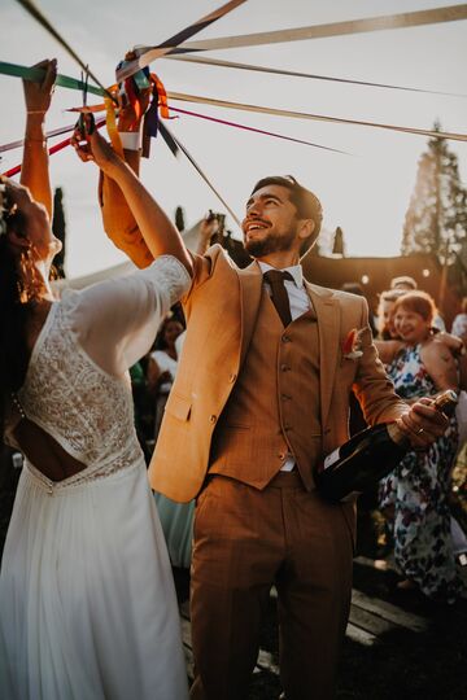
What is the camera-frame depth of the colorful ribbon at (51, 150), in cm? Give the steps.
Edge pixels: (6, 175), (105, 121)
Actual size parallel to the image plane ≈ 44.0 cm
Size in the image = √((105 − 6)² + (175 − 121)²) = 113 px
Focal length ≈ 570 px
Depth = focal length × actual size ÷ size in the image = 570 × 44.0 ÷ 113 = 221.9 cm
